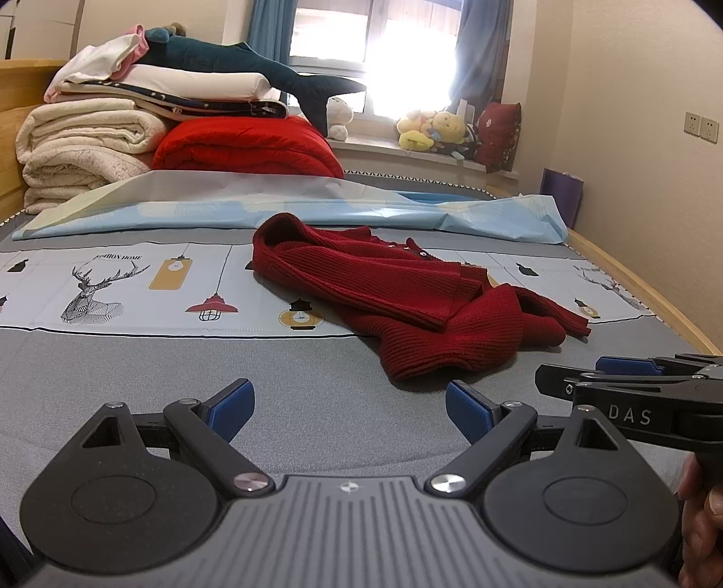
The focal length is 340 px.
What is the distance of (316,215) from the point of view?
0.826 meters

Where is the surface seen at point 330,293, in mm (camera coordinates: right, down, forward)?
(-30, -13, 455)

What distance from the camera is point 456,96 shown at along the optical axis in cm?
169.9

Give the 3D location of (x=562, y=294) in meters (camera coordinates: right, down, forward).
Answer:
(0.479, -0.019, 0.659)

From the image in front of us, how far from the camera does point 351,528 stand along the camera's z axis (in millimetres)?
48

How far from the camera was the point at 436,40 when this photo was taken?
176.7cm

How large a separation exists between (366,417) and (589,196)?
154.9 centimetres

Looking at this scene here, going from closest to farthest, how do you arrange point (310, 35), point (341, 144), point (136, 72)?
point (136, 72)
point (341, 144)
point (310, 35)

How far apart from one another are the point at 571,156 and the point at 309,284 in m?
1.588

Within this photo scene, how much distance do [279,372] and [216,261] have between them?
323mm

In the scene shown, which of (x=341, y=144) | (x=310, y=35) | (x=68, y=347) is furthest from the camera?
(x=310, y=35)

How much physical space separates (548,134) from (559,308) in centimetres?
136.1

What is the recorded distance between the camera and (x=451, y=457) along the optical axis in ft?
0.990

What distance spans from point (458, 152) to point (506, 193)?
0.317 meters

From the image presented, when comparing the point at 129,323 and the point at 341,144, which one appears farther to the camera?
the point at 341,144

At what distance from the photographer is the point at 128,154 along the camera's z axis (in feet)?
2.571

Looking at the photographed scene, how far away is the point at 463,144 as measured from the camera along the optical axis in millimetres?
1500

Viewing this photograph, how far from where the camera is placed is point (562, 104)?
1.274 meters

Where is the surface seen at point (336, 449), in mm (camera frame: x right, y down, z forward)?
(-15, 141, 303)

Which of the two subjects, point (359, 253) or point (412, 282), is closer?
point (412, 282)

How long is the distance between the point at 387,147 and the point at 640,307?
1.188 meters

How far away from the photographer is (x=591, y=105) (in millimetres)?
1087

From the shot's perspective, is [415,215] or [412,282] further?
[415,215]
